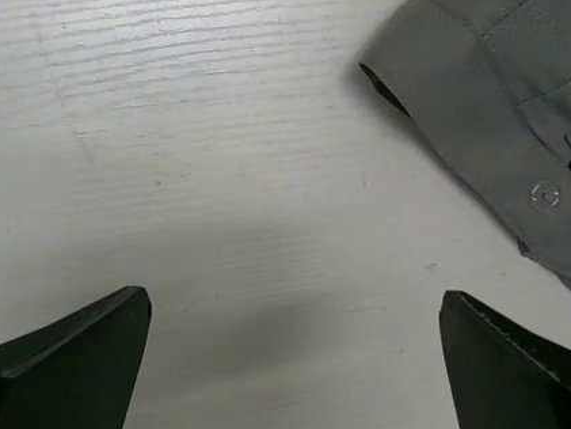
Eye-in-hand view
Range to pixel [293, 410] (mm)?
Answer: Approximately 245 millimetres
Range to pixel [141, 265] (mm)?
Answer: Approximately 222 millimetres
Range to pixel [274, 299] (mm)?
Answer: Approximately 236 millimetres
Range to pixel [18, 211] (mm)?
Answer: Approximately 210 millimetres
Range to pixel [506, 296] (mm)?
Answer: Approximately 263 millimetres
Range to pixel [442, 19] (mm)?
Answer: Approximately 209 millimetres
